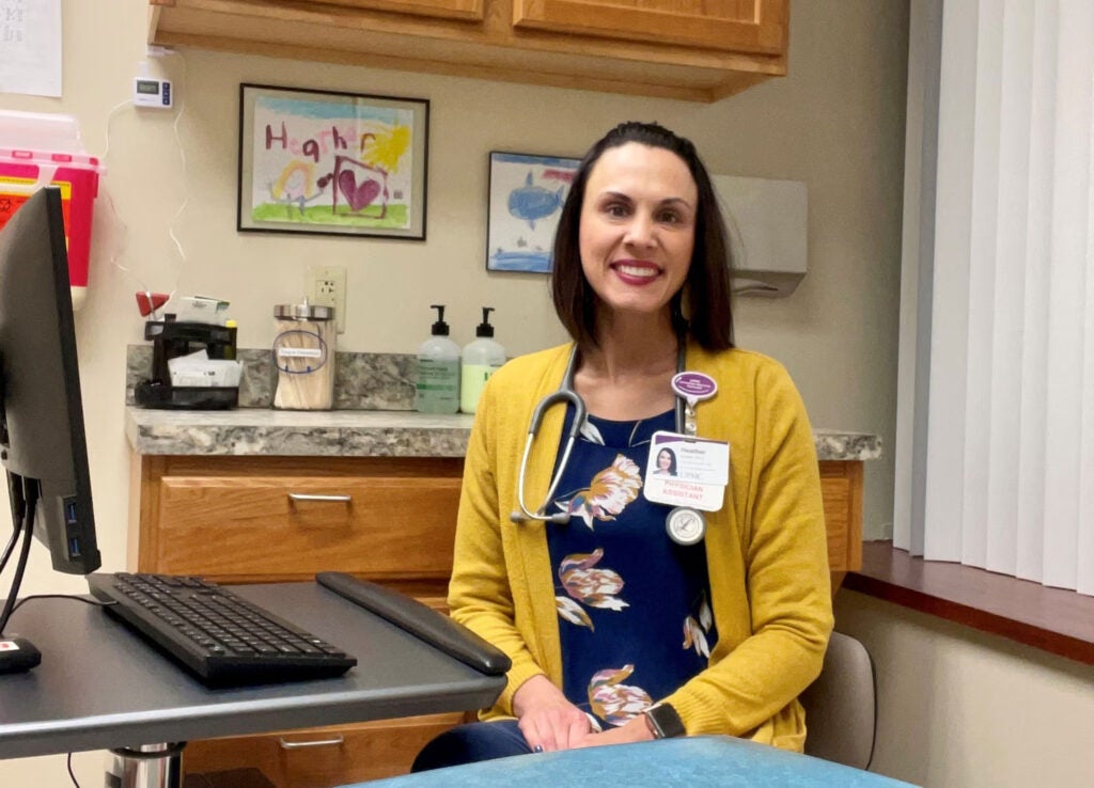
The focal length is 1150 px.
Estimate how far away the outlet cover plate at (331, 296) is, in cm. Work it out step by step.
Opposite edges: (339, 266), (338, 333)
True span ≈ 13.8 cm
Span in the image = √((339 - 338)² + (333 - 266)²) = 67 px
Distance from the camera = focal length · true span / span in the image = 1150 · 13.8 / 67 = 236.9 cm
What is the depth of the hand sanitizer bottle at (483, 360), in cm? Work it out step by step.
Opposite edges: (489, 307), (466, 414)
True span ≈ 22.5 cm
Span in the image = √((489 - 466)² + (414 - 307)²) = 109 px
Distance from the camera = focal length · true span / span in the image = 1150 · 22.5 / 109 = 237.4 cm
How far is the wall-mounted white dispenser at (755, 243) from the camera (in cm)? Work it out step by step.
Opposite edges: (761, 177), (761, 296)
True span ≈ 27.1 cm
Span in the image = 296 - 177 = 119 px
Distance from the camera = focal length · true span / span in the image = 1150 · 27.1 / 119 = 261.9 cm
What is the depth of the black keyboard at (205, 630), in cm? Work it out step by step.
Opposite edges: (89, 578), (355, 665)
True span ≈ 23.3 cm
Span in the image = √((355 - 89)² + (665 - 578)²) = 280 px
Distance from the camera = focal length · true span / span in the image = 1150 · 23.3 / 280 = 95.7 cm
